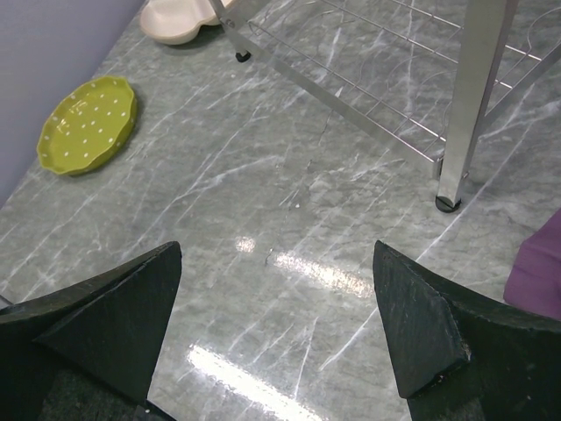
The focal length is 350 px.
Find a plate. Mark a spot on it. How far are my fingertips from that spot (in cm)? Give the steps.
Where the fingertips would meet: at (275, 251), depth ~ 14.9 cm
Plate: at (90, 124), depth ~ 58.2 cm
Forward = object depth - fingertip depth = 58.2 - 14.9 = 43.3 cm
Right of the fingertips ~ -33.0 cm
Down from the fingertips ~ -16.2 cm
Straight-line distance = sqrt(forward**2 + right**2 + down**2) = sqrt(43.3**2 + (-33.0)**2 + (-16.2)**2) = 56.8 cm
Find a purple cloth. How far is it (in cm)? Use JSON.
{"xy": [532, 288], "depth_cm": 28.4}
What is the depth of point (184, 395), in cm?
35.3
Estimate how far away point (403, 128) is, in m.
0.398
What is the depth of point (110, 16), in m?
0.711
